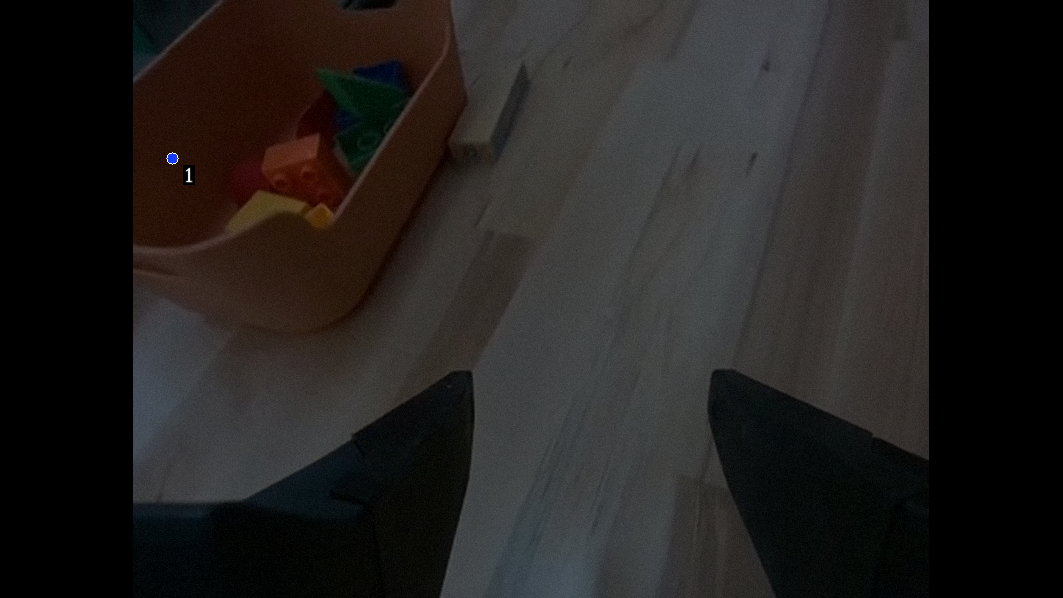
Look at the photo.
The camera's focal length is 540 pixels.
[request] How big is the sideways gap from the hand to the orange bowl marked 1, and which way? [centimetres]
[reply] Roughly 20.7 cm left.
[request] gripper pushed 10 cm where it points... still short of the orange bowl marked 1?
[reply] Yep.
